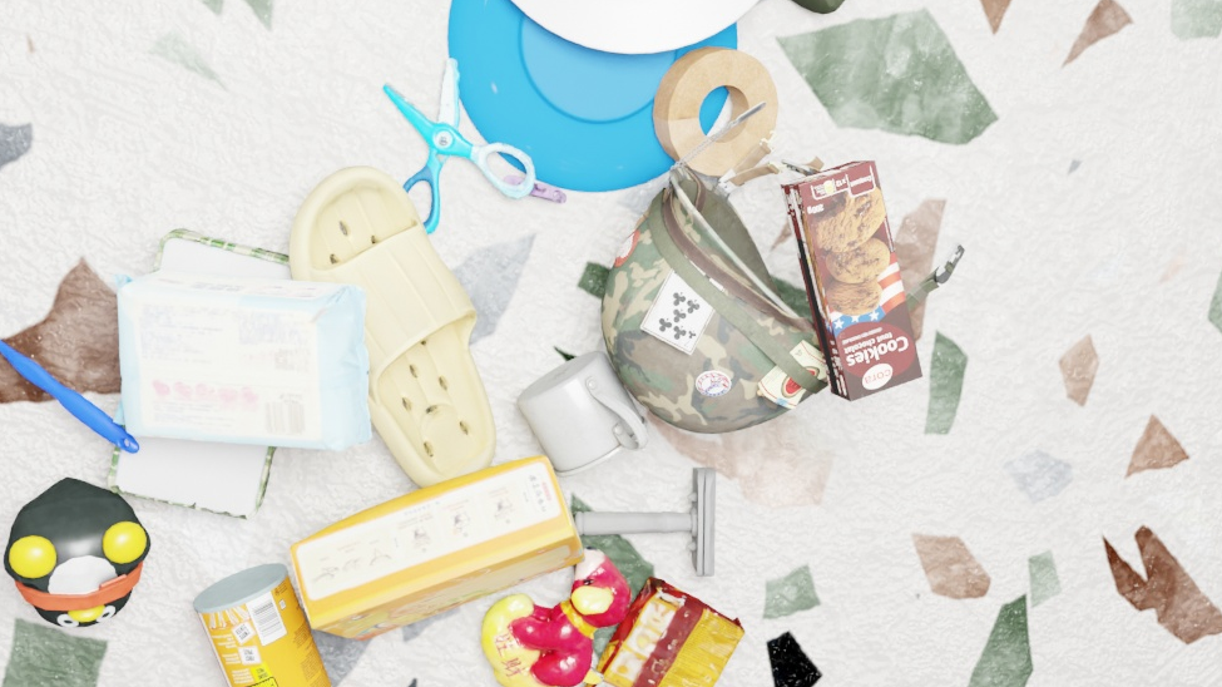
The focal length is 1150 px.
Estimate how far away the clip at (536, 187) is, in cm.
89.1
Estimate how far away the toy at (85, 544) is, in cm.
85.9
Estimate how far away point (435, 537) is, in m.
0.83
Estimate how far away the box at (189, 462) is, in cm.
86.7
